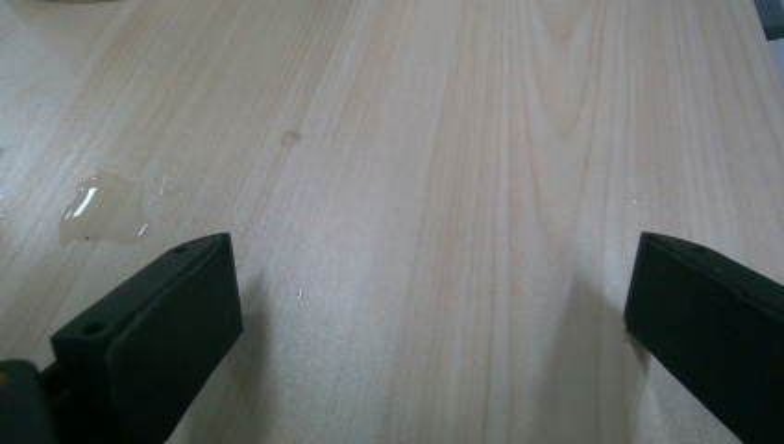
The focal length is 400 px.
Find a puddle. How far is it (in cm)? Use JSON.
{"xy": [100, 204], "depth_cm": 11.0}
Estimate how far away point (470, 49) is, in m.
0.138
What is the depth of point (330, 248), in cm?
10.5
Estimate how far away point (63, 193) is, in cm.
11.2
